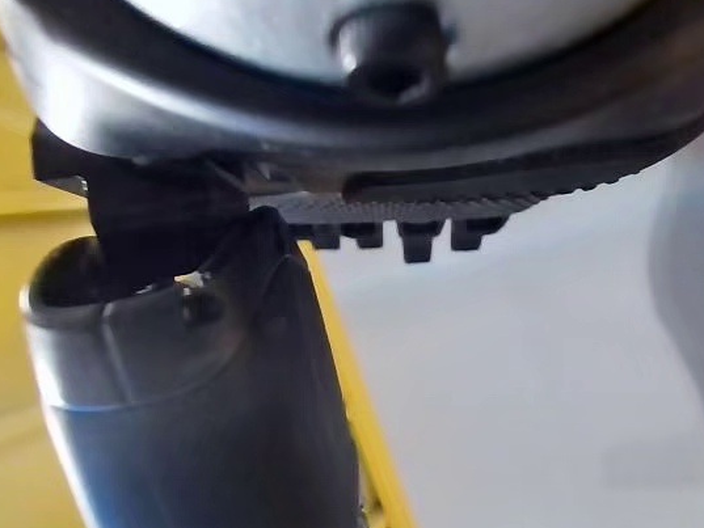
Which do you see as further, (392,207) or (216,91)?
(392,207)

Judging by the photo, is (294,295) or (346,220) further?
(346,220)

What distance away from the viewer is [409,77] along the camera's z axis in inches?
2.48

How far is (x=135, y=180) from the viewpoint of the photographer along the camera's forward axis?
0.230 ft

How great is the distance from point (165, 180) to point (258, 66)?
0.083 ft

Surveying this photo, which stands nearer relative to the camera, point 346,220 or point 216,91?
point 216,91

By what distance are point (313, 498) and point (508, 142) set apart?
0.216ft

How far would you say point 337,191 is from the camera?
0.08 m

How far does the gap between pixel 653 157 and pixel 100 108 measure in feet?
0.32

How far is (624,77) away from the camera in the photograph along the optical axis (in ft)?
0.20

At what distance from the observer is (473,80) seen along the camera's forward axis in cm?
6.5

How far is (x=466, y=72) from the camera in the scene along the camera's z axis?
65 millimetres

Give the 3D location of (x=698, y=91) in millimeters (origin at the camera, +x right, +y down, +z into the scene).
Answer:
(54, -27, 63)

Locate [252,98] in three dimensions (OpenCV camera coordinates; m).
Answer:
(-0.016, -0.027, 0.066)

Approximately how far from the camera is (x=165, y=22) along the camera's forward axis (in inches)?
2.45

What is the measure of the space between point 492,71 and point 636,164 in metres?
0.03

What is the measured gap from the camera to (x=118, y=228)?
6.0 cm

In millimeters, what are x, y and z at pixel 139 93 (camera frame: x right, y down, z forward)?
(-33, -27, 64)

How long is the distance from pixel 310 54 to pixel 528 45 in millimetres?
34

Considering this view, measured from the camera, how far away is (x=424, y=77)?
0.06 m
